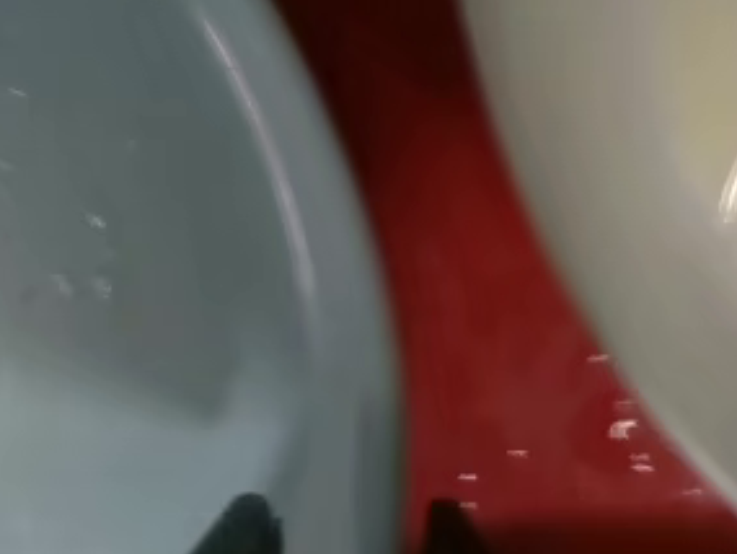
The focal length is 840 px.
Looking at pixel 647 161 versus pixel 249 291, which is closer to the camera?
pixel 647 161

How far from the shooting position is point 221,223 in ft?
0.331

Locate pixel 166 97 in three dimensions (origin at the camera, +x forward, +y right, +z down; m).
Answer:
(0.094, -0.023, -0.021)

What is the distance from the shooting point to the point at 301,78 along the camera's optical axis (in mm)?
92

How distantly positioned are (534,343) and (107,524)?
0.226 ft

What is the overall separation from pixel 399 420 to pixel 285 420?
0.049 ft

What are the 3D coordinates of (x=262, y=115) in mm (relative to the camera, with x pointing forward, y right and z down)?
(94, -12, -18)

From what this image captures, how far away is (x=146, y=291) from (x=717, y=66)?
0.234 feet

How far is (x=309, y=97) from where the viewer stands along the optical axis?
93 mm

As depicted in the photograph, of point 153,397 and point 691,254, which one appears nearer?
point 691,254

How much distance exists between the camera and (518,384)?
10.5 centimetres

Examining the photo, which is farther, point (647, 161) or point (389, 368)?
point (389, 368)

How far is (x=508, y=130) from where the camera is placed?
0.292 ft

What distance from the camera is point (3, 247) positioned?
0.108 m

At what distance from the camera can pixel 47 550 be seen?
0.422 ft

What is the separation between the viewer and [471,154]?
93mm

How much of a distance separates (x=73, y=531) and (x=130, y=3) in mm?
79

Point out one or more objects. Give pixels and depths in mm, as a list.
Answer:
- tray [479,286]: 100 mm
